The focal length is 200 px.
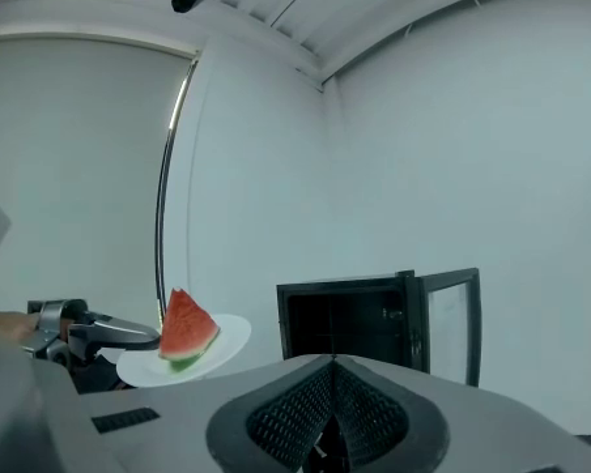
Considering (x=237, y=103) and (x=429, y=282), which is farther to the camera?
(x=237, y=103)

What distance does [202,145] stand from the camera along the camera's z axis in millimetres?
905

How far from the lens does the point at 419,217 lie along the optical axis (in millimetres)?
867

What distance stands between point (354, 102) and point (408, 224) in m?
0.937

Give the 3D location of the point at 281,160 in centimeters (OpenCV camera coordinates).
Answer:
(-8.6, -44.2, 113.8)

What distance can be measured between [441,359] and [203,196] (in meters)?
1.055

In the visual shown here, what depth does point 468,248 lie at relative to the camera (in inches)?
26.41

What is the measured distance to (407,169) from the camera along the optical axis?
3.030 ft

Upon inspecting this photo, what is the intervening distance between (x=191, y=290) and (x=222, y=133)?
76.2 cm

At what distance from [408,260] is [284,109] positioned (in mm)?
1209

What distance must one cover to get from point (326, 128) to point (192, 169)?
39.24 inches

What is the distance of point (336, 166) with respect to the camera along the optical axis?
1307 millimetres

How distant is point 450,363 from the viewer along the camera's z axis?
1.266 feet

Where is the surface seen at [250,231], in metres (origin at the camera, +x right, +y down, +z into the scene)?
(-0.216, -0.024, 0.958)

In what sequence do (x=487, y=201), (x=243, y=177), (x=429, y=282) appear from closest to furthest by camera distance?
(x=429, y=282) < (x=487, y=201) < (x=243, y=177)

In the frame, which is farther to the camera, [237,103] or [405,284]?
[237,103]

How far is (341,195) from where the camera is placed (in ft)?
4.138

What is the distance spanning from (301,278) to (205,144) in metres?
0.832

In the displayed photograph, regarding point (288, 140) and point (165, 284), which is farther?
point (288, 140)

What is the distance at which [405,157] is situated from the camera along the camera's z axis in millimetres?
929

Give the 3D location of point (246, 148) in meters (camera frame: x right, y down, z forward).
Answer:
(-0.266, -0.465, 1.028)

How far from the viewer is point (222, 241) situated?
34.62 inches

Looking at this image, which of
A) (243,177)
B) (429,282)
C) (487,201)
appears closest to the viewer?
(429,282)
